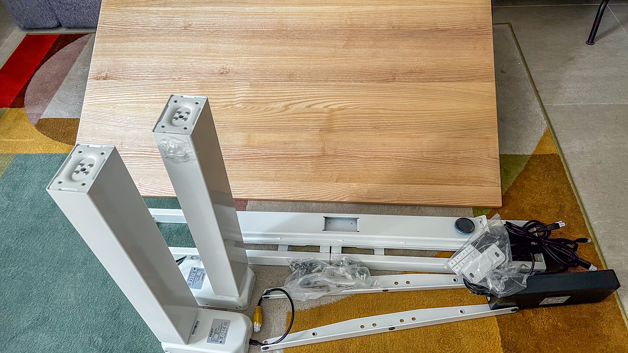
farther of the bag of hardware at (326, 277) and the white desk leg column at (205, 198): the bag of hardware
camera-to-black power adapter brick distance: 1.3m
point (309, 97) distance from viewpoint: 1.7m
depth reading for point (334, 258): 1.5m
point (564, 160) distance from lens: 1.7m
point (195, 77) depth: 1.7m
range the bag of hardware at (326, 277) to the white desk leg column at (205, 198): 0.4m
